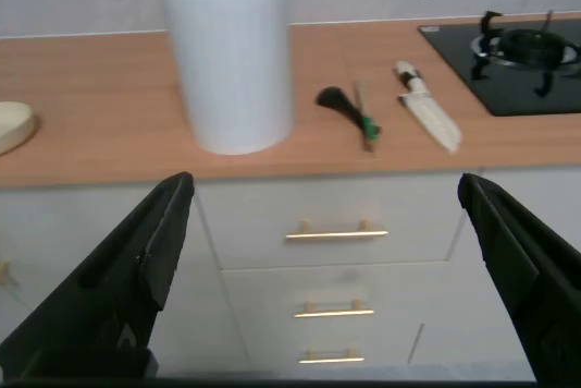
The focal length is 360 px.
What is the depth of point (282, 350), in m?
0.722
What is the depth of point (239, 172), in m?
0.387
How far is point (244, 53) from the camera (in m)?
0.335
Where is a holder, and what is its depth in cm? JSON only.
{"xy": [227, 71], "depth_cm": 34.0}
